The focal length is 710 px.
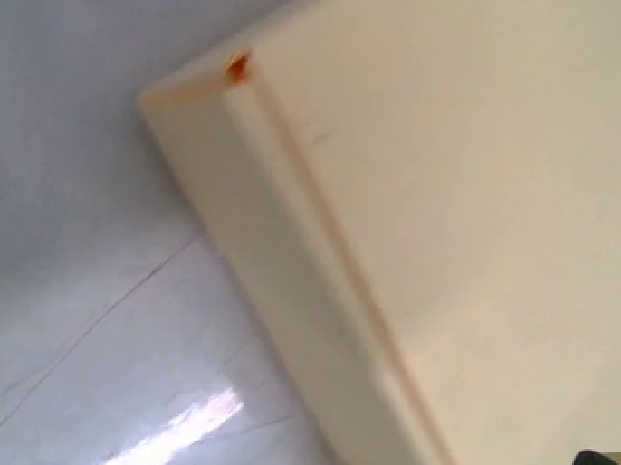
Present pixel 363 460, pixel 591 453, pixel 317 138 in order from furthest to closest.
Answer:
pixel 363 460 → pixel 317 138 → pixel 591 453

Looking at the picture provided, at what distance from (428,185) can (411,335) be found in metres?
0.03

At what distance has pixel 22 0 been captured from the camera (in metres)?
0.13

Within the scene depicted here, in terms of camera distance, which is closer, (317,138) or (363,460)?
(317,138)

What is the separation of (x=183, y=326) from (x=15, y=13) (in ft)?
0.24

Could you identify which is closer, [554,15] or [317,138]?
[317,138]

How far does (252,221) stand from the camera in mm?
130

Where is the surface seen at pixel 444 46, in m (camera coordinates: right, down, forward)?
(0.023, -0.033, 0.130)

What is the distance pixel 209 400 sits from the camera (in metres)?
0.16

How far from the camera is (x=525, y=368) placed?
14.8cm

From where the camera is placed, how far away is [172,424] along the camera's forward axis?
152 millimetres

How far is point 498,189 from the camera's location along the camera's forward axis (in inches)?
5.49

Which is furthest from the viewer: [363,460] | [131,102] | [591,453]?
[363,460]

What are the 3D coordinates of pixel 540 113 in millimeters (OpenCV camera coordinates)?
(44, -23, 145)

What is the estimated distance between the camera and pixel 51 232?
134 mm

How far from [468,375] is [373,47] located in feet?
0.21

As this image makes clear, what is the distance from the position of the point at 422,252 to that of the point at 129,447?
0.240ft

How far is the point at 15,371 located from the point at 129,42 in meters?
0.07

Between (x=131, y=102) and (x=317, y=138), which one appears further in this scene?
(x=131, y=102)

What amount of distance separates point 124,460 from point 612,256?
11.3cm

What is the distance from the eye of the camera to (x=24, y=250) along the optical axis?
0.13 metres

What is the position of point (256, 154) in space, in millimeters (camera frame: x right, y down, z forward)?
(-9, -12, 111)

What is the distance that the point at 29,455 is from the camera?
135mm
